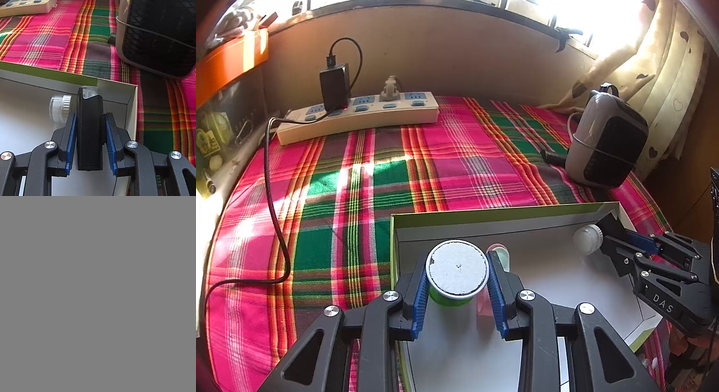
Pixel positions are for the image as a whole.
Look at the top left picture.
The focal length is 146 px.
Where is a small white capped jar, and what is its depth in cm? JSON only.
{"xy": [60, 107], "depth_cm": 12.3}
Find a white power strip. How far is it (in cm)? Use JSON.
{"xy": [14, 7], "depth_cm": 28.4}
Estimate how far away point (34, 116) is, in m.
0.145
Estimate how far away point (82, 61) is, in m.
0.198
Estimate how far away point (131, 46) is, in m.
0.161
